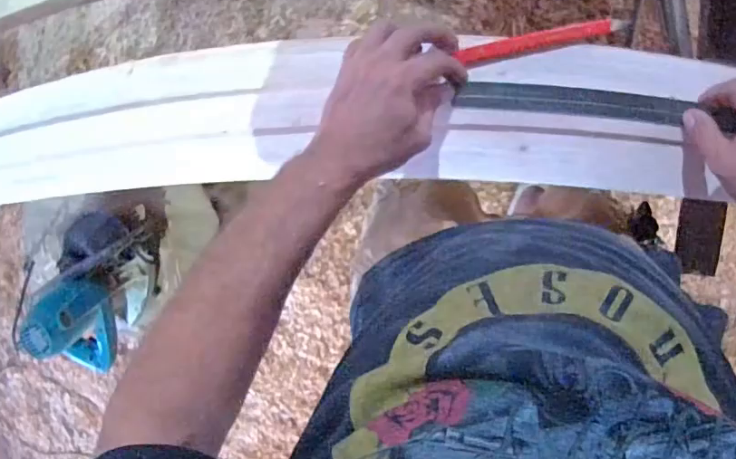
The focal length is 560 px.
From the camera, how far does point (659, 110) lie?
44.7 cm

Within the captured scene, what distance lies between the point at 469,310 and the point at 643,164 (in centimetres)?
29.4

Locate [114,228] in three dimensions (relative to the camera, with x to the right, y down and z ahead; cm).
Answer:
(-40.1, -1.8, 81.7)

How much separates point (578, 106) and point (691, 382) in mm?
301

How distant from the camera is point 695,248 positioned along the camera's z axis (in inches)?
20.38

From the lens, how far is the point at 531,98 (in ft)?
1.527

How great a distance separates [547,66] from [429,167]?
141mm

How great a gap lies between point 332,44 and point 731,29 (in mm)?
380

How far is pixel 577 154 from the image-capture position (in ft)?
1.578

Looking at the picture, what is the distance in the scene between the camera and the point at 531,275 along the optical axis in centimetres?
28.4

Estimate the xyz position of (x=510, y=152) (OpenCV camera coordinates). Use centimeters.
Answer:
(12.6, -7.2, 49.3)

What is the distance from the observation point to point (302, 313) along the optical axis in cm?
147.4

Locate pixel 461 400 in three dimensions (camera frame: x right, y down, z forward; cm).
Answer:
(4.0, 7.4, 23.2)

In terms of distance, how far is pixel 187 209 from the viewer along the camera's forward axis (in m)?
0.797

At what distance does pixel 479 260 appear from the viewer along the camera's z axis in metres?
0.322

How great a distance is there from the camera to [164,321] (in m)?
0.332
